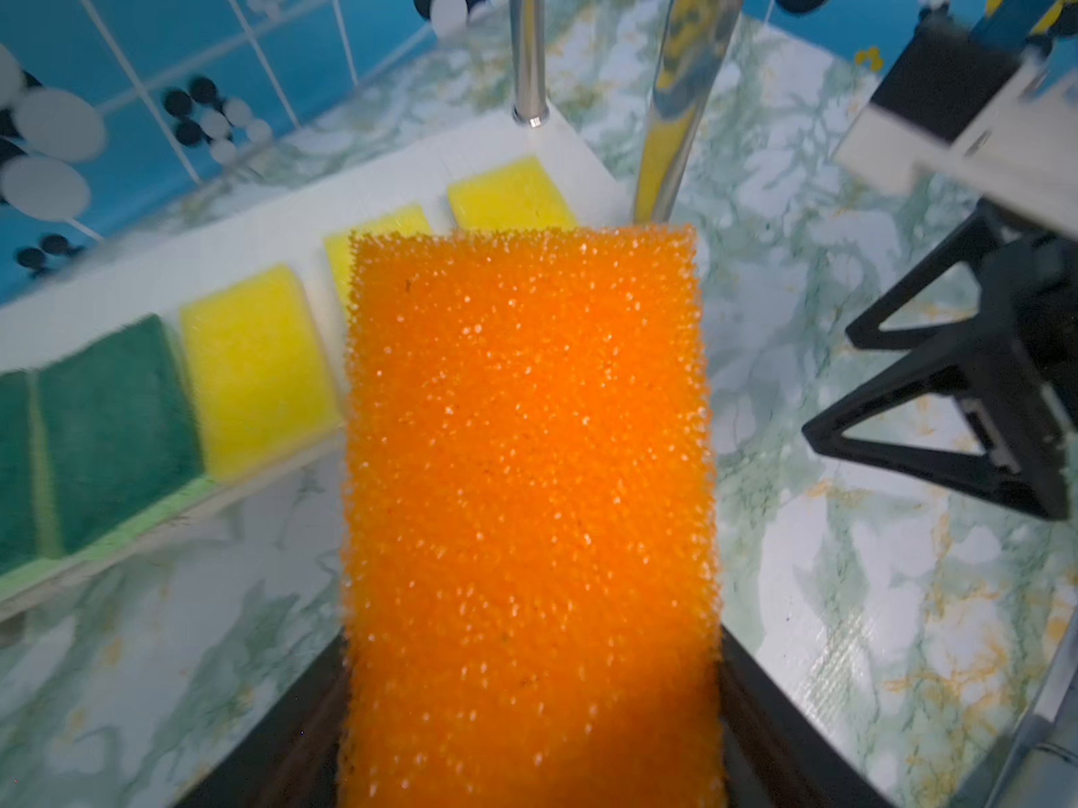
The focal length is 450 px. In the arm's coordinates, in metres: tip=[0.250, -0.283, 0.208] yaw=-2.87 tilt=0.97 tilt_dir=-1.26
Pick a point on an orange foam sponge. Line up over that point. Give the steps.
Orange foam sponge: at (531, 562)
Spot straight below the gripper: (526, 636)
Error right in the picture ≈ 0.002 m
Error up in the picture ≈ 0.010 m
Picture right, in the arm's axes = (cos(yaw), sin(yaw)) = (cos(-2.87), sin(-2.87)) = (-0.963, -0.268)
Picture up, in the arm's axes = (-sin(yaw), cos(yaw)) = (0.268, -0.963)
Move = error right × picture right + error up × picture up = 0.002 × (-0.963, -0.268) + 0.010 × (0.268, -0.963) = (0.001, -0.010) m
Target = tip + move = (0.250, -0.283) + (0.001, -0.010) = (0.251, -0.293) m
Length of the move = √(0.001² + (-0.010)²) = 0.010 m
Lined up before the move (within 0.02 m)? 0.010 < 0.02, so yes
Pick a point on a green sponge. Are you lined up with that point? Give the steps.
Green sponge: at (122, 447)
Spot straight below the gripper: (526, 636)
Error right in the picture ≈ -0.220 m
Error up in the picture ≈ 0.085 m
Picture right, in the arm's axes = (cos(yaw), sin(yaw)) = (cos(-2.87), sin(-2.87)) = (-0.963, -0.268)
Picture up, in the arm's axes = (-sin(yaw), cos(yaw)) = (0.268, -0.963)
Move = error right × picture right + error up × picture up = -0.220 × (-0.963, -0.268) + 0.085 × (0.268, -0.963) = (0.235, -0.023) m
Target = tip + move = (0.250, -0.283) + (0.235, -0.023) = (0.485, -0.306) m
Length of the move = √(0.235² + (-0.023)²) = 0.236 m
Lined up (within 0.02 m)? 0.236 ≥ 0.02, so no
